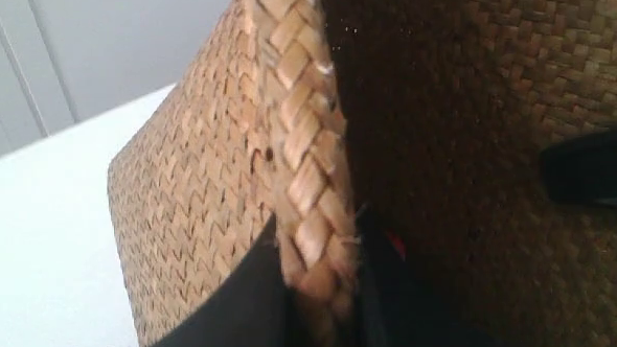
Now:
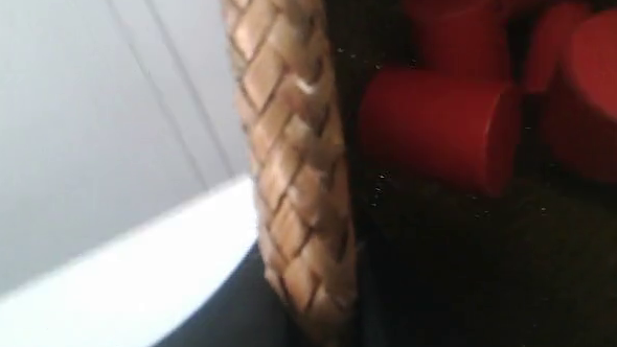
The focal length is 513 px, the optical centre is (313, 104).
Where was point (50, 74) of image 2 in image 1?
out of view
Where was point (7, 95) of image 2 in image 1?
out of view
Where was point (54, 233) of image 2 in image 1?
out of view
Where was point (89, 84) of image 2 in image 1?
out of view
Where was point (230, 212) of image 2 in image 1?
[65, 172]
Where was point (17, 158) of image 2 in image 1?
out of view
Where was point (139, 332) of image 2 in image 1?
out of view
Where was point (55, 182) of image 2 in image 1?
out of view
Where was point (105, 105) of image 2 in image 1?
out of view
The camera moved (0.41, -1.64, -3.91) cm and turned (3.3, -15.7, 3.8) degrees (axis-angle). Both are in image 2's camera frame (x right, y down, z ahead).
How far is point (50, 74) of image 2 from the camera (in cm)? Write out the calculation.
In image 1: out of view, so can't triangulate
Depth ≈ 68.2 cm
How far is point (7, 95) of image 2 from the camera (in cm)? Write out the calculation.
In image 1: out of view, so can't triangulate
Depth ≈ 67.9 cm
